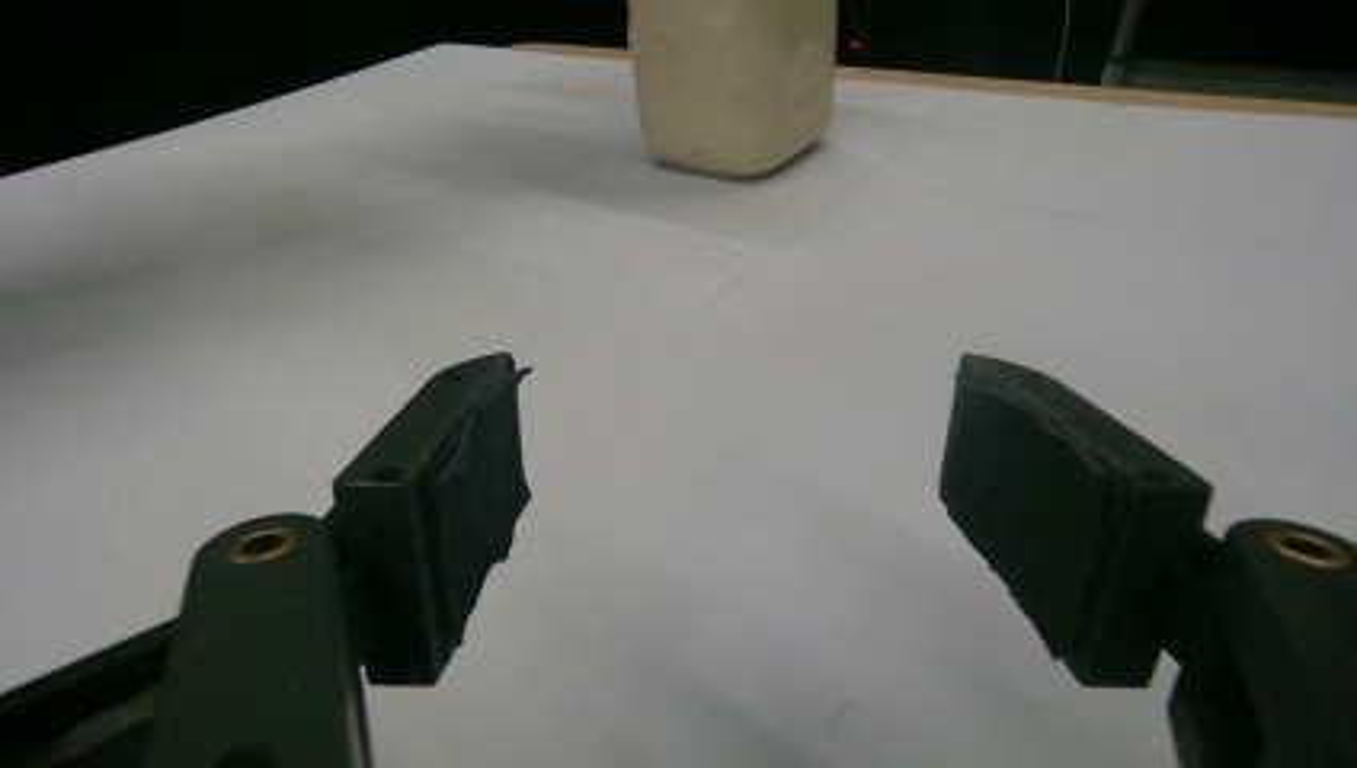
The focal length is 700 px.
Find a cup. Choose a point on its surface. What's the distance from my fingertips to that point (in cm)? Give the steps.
Where the fingertips would meet: pixel (731, 437), depth ≈ 11.2 cm
Cup: pixel (734, 88), depth ≈ 30.3 cm
Ahead = object depth − fingertip depth = 30.3 − 11.2 = 19.1 cm
Right of the fingertips ≈ 1.7 cm
Down from the fingertips ≈ -13.9 cm
Distance = √(ahead² + right² + down²) = √(19.1² + 1.7² + (-13.9)²) = 23.7 cm
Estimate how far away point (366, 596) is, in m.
0.073
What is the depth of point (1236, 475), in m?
0.169
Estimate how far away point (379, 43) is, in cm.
89.6
